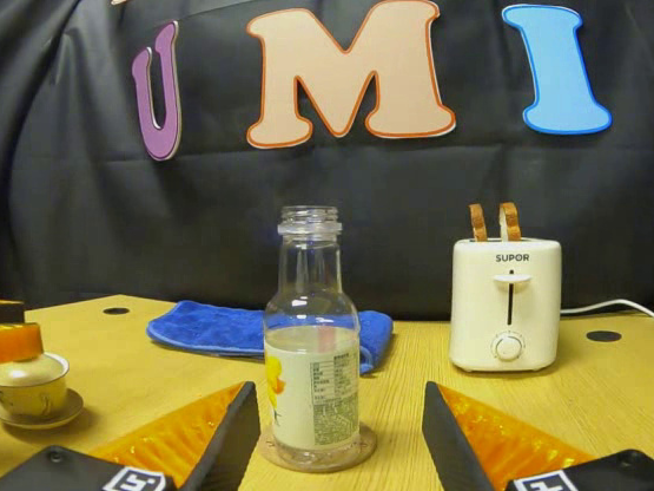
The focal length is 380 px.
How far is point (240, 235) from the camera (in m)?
0.685
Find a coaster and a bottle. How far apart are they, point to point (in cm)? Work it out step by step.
Coaster: pixel (319, 457), depth ≈ 19.6 cm
Bottle: pixel (311, 371), depth ≈ 18.8 cm
Difference across the image ≈ 7.6 cm
Depth difference = 19.6 − 18.8 = 0.8 cm
Total distance = √(difference across the image² + depth difference²) = √(7.6² + 0.8²) = 7.6 cm
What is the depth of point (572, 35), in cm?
48.2
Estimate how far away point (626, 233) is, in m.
0.488
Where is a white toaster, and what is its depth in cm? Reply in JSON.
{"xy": [506, 306], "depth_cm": 34.5}
